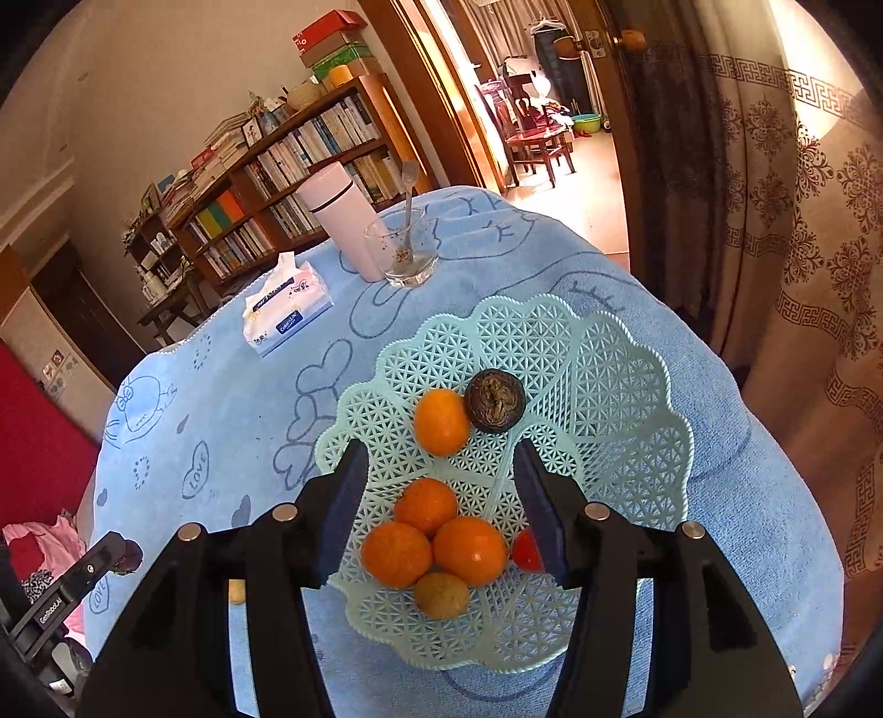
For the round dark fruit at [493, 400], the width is 0.040 m.
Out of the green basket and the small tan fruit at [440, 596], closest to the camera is the small tan fruit.
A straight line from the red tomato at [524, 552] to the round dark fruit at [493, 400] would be 0.093 m long.
